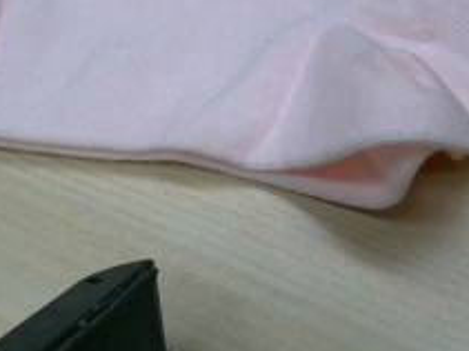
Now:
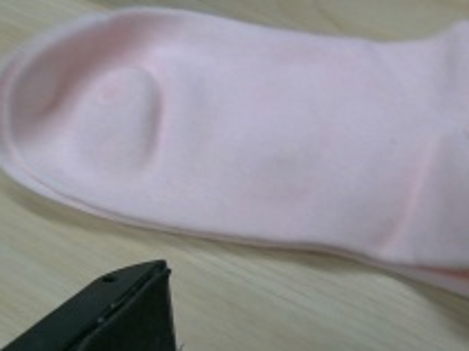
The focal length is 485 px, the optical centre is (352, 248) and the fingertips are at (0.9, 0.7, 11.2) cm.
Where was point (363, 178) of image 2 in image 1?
[232, 80]
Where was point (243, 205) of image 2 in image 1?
[87, 112]
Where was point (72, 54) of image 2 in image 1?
out of view
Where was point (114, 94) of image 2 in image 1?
out of view
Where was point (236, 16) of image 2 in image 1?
out of view
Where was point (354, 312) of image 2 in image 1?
[216, 228]
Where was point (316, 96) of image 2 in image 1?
out of view
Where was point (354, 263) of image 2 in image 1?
[218, 174]
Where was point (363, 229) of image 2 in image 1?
[227, 133]
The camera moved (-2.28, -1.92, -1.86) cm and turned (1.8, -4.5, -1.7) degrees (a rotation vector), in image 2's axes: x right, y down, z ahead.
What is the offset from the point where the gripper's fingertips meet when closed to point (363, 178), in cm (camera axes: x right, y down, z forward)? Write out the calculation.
In image 1: (232, 80)
Lens distortion: small
With the camera's turn undone = (232, 80) rotated by (-1.8, 4.5, 1.7) degrees = (277, 97)
Parallax in x = 277 − 363 = -86 px
Pixels from centre = 277 − 352 = -75 px
Depth = (focal length × move right − pixels from centre × move ahead) ÷ parallax = (485 × (-2.28) − (-75) × (-1.86)) ÷ (-86) = (-1105.8 − 139.5) ÷ (-86) = -1245.3 ÷ (-86) = 14.5 cm
Right of the camera = (x − centre x) × depth ÷ focal length = (363 − 352) × 14.5 ÷ 485 = 0.3 cm
Down from the camera = (y − centre y) × depth ÷ focal length = (178 − 248) × 14.5 ÷ 485 = -2.1 cm
From the fingertips = (right, down, depth) − fingertips = (0.3, -2.1, 14.5) − (0.9, 0.7, 11.2) = (-0.6, -2.8, 3.3) cm
Is that point where the fingertips would close? no
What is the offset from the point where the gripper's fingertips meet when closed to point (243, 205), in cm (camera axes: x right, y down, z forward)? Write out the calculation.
In image 1: (87, 112)
Lens distortion: small
With the camera's turn undone = (87, 112) rotated by (-1.8, 4.5, 1.7) degrees = (140, 126)
Parallax in x = 140 − 243 = -103 px
Pixels from centre = 140 − 352 = -212 px
Depth = (focal length × move right − pixels from centre × move ahead) ÷ parallax = (485 × (-2.28) − (-212) × (-1.86)) ÷ (-103) = (-1105.8 − 394.32) ÷ (-103) = -1500.12 ÷ (-103) = 14.6 cm
Right of the camera = (x − centre x) × depth ÷ focal length = (243 − 352) × 14.6 ÷ 485 = -3.3 cm
Down from the camera = (y − centre y) × depth ÷ focal length = (205 − 248) × 14.6 ÷ 485 = -1.3 cm
From the fingertips = (right, down, depth) − fingertips = (-3.3, -1.3, 14.6) − (0.9, 0.7, 11.2) = (-4.2, -2.0, 3.4) cm
Is that point where the fingertips would close? no
